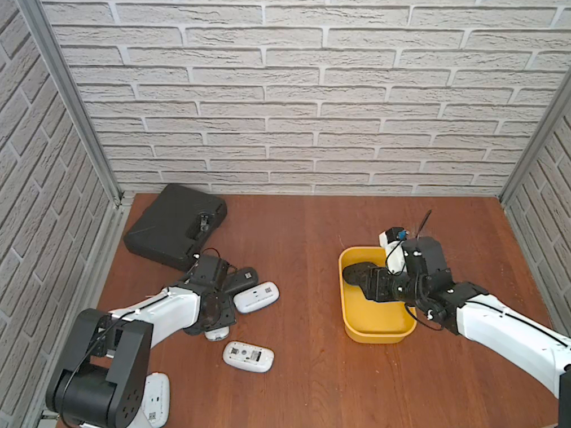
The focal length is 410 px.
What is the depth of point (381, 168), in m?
1.20
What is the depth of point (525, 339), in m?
0.52
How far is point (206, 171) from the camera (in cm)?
120.2
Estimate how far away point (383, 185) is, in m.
1.25
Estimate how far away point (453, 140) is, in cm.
111.9
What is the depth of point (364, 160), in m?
1.17
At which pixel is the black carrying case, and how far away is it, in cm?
(171, 230), 107.0 cm
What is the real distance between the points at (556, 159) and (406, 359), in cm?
64.4
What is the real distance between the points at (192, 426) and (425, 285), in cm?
54.1
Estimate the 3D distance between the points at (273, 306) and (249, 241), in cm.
22.0
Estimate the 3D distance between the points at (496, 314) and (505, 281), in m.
0.54
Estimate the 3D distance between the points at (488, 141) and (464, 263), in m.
0.34
